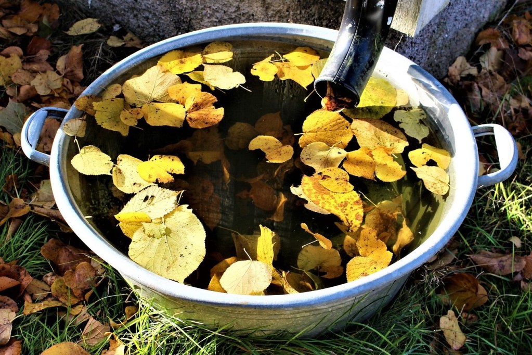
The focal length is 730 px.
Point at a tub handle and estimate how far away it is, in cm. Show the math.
Position in the image: (502, 151)
Edge pixels: (496, 124), (500, 182)
Size in the image = √((500 − 496)² + (182 − 124)²) = 58 px
Real size ≈ 7.8 cm
Depth = focal length × real size ÷ size in the image = 730 × 7.8 ÷ 58 = 98.2 cm
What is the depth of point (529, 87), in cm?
137.7
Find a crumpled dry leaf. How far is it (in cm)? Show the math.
Position in the image: (499, 262)
Edge pixels: (469, 256), (524, 265)
Size in the image = √((524 − 469)² + (265 − 256)²) = 56 px
Real size ≈ 8.9 cm
Depth = focal length × real size ÷ size in the image = 730 × 8.9 ÷ 56 = 116.0 cm
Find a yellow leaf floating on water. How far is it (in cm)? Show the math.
Position in the image: (170, 245)
Edge pixels: (133, 260), (204, 230)
Size in the image = √((204 − 133)² + (260 − 230)²) = 77 px
Real size ≈ 10.1 cm
Depth = focal length × real size ÷ size in the image = 730 × 10.1 ÷ 77 = 95.8 cm
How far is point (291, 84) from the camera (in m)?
1.18
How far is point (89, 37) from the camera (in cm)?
142.0
